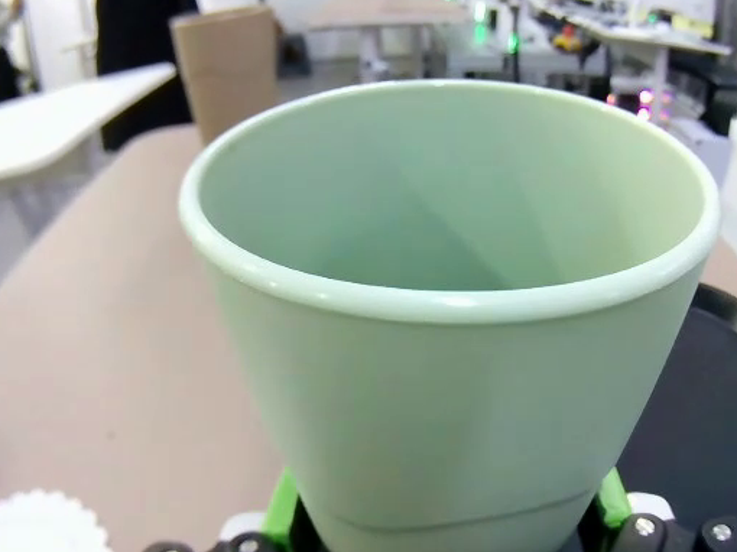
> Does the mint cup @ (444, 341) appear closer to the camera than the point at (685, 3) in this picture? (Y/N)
Y
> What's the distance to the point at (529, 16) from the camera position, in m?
1.708 m
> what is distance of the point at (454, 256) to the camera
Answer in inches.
4.8 in
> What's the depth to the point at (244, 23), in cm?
37.2 cm
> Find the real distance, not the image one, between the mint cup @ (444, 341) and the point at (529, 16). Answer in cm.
199.8 cm
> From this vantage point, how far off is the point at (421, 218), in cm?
11.8 cm
